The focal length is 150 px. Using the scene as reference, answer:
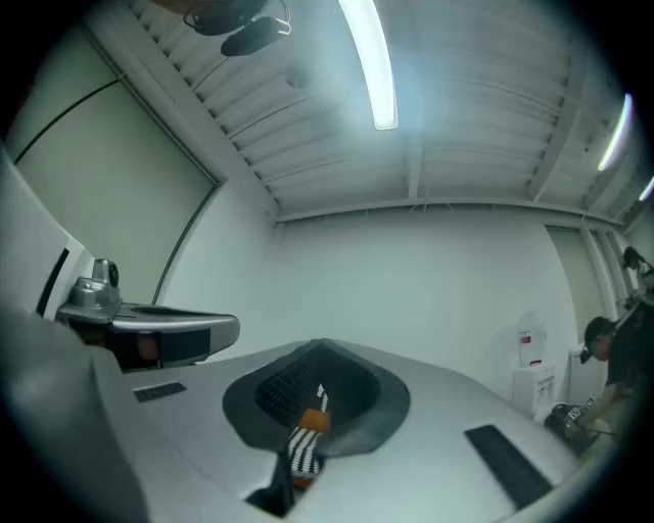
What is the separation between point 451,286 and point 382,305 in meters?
0.69

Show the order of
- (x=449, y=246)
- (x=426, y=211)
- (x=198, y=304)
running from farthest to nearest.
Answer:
(x=426, y=211) → (x=449, y=246) → (x=198, y=304)

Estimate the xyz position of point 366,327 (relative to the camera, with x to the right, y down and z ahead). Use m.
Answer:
(0.369, 0.595, 1.323)

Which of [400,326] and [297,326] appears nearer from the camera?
[400,326]

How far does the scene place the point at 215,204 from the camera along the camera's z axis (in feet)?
4.37

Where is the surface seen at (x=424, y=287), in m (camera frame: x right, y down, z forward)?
(0.924, 0.237, 1.292)

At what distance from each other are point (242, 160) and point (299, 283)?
62.68 inches

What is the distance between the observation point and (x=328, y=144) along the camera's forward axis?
130.3cm

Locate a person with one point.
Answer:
(613, 367)

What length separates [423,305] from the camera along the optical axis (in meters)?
1.23

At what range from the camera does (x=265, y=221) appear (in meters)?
2.02

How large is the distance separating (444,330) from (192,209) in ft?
8.80

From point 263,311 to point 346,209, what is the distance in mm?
1615

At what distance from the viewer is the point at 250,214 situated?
5.870 ft

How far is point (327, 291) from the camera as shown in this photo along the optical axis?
62.76 inches

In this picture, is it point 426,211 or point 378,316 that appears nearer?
point 378,316

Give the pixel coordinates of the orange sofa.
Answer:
[313,417]

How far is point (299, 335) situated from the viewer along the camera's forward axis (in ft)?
4.87

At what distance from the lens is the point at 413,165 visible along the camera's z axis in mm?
1224
